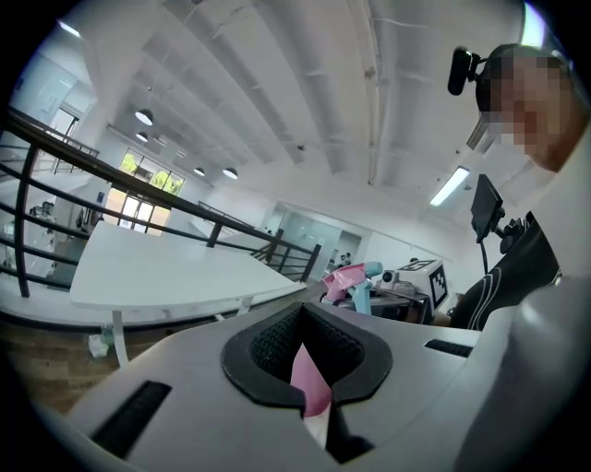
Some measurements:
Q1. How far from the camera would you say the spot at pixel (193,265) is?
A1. It's 67 centimeters away.

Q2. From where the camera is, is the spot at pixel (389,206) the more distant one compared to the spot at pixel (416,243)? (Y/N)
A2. Y

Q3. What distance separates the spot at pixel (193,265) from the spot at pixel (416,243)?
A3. I get 456 centimeters.

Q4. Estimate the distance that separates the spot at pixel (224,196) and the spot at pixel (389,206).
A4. roughly 686 centimeters

